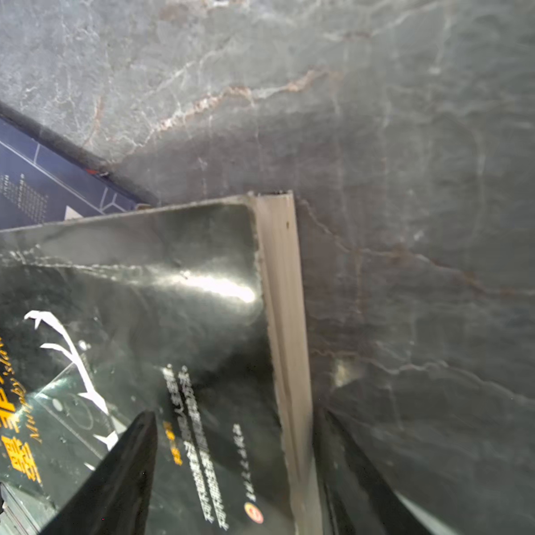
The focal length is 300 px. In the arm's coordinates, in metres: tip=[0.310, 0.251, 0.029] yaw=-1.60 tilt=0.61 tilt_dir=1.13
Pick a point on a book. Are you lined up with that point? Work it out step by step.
Book: pixel (93, 320)
Spot straight below the gripper: (230, 429)
Offset right in the picture ≈ -0.043 m
Offset up in the picture ≈ 0.029 m
Picture right, in the arm's axes = (cos(yaw), sin(yaw)) = (cos(-1.60), sin(-1.60)) = (-0.029, -1.000)
Picture up, in the arm's axes = (-sin(yaw), cos(yaw)) = (1.000, -0.029)
Move = offset right × picture right + offset up × picture up = -0.043 × (-0.029, -1.000) + 0.029 × (1.000, -0.029) = (0.030, 0.042) m
Goal = tip + move = (0.310, 0.251) + (0.030, 0.042) = (0.340, 0.293) m
Length of the move = √(0.030² + 0.042²) = 0.052 m
Lined up (within 0.02 m)? 0.052 ≥ 0.02, so no
